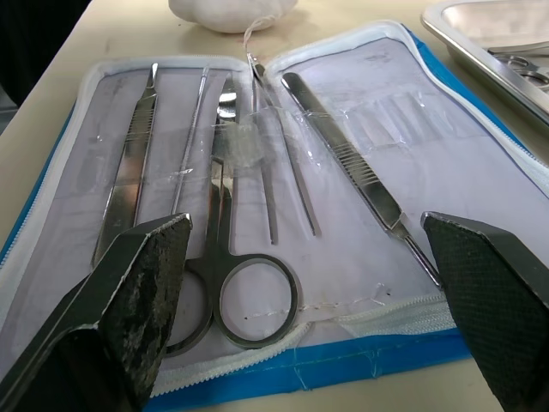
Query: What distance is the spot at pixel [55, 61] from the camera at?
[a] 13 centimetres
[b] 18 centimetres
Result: [b]
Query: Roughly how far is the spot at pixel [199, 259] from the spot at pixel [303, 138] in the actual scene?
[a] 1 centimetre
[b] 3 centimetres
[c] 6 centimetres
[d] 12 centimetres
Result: [c]
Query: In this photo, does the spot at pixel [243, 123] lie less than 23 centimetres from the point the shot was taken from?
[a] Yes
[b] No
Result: [a]
